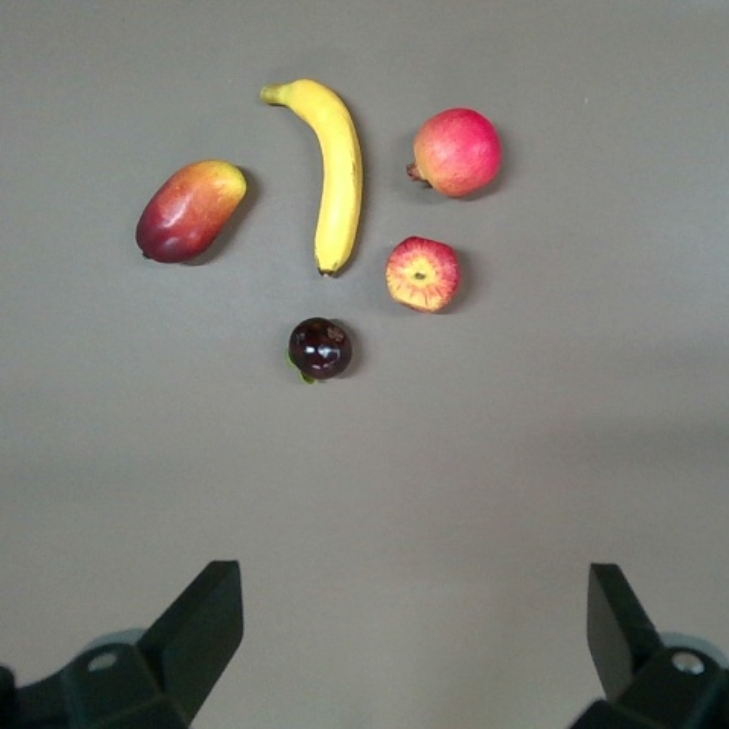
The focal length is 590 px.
What's the approach-axis offset to the small dark round fruit at column 319, row 345 from the fingertips?
Around 39.7 centimetres to go.

Estimate the sideways and vertical offset of the small dark round fruit at column 319, row 345 from the gripper's line of sight.
Move 11.5 centimetres left and 5.2 centimetres up to align with the small dark round fruit at column 319, row 345.

